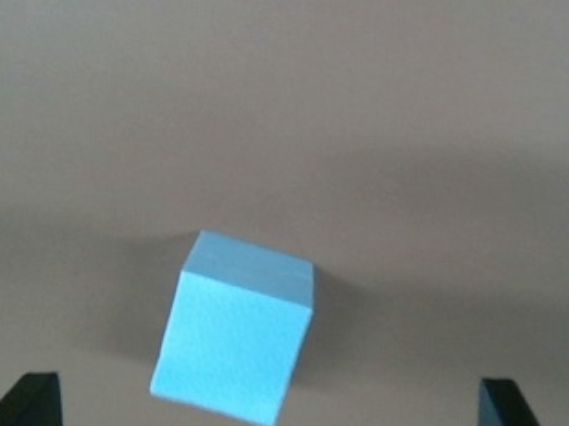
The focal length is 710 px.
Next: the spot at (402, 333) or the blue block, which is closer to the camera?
The blue block.
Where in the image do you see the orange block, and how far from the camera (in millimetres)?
Orange block not visible.
